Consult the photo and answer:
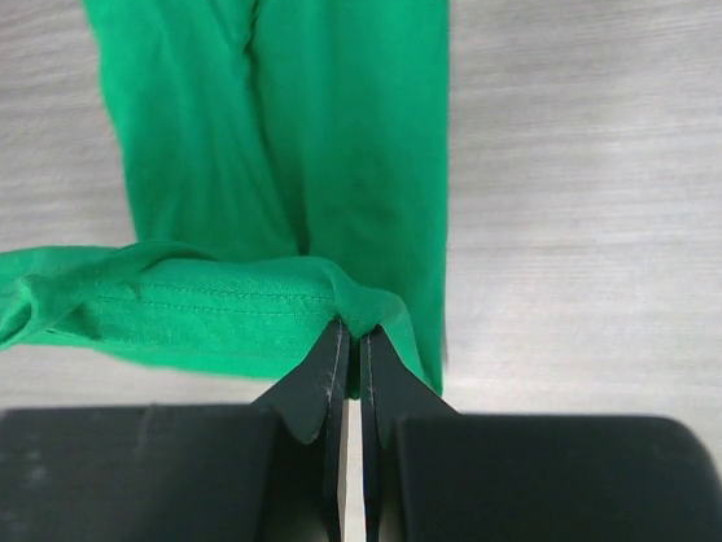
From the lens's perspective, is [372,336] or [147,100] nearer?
[372,336]

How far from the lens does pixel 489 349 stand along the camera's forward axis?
28.6cm

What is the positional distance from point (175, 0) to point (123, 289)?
0.561 feet

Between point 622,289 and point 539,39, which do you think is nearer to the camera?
point 539,39

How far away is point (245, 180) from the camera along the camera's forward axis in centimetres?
28.1

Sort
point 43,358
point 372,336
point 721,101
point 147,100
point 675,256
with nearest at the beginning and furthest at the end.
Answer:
point 372,336 → point 721,101 → point 675,256 → point 147,100 → point 43,358

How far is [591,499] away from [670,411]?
0.955 ft

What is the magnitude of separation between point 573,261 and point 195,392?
259mm

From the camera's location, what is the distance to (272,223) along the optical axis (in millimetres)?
283

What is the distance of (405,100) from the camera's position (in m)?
0.252

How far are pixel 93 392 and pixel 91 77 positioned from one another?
224mm

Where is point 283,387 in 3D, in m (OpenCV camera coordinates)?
(-0.014, 0.021, 0.093)

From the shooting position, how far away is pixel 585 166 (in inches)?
9.60

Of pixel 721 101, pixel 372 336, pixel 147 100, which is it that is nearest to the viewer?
pixel 372 336

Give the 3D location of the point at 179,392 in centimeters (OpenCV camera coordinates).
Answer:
(-12.8, 8.5, 35.7)

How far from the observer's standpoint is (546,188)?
0.252 meters

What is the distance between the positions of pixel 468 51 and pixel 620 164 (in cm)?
9.0

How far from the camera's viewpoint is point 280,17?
0.253 metres

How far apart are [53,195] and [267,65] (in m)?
0.177

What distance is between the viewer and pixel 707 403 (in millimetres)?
264

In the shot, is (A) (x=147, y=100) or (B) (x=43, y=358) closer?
(A) (x=147, y=100)

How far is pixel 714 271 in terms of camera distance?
0.244 meters

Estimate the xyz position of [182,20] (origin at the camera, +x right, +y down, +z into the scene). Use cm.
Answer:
(-9.4, -13.1, 26.5)
